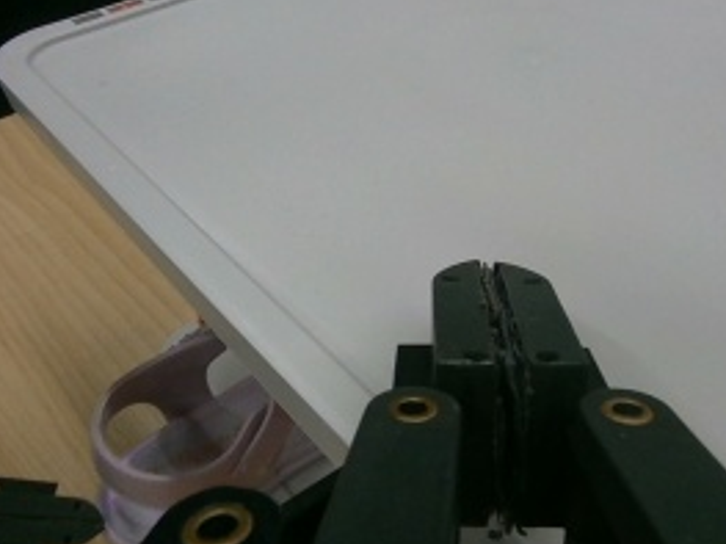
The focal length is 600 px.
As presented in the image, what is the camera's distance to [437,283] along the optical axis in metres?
0.091

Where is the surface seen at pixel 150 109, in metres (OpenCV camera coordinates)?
(-0.059, -0.046, 0.178)

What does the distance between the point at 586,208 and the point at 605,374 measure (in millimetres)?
47

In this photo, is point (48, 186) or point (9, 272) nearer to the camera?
point (9, 272)

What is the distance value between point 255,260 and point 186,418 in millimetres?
184

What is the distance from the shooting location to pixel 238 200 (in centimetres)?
14.8

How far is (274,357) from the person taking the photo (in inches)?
4.43

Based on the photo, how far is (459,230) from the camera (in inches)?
5.33

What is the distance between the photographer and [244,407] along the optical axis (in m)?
0.291

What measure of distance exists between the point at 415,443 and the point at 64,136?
0.470ft

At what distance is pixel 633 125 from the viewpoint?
0.520ft

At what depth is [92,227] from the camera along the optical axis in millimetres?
402

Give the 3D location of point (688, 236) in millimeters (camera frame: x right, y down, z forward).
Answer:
(74, -8, 128)

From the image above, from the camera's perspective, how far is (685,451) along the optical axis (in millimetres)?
57

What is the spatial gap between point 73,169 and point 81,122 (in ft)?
0.045

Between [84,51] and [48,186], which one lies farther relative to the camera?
[48,186]

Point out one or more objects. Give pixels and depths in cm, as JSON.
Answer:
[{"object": "sandal", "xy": [175, 429], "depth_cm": 29.1}, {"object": "white lid", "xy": [570, 122], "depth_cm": 16.1}]

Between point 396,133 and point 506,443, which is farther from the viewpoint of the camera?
point 396,133
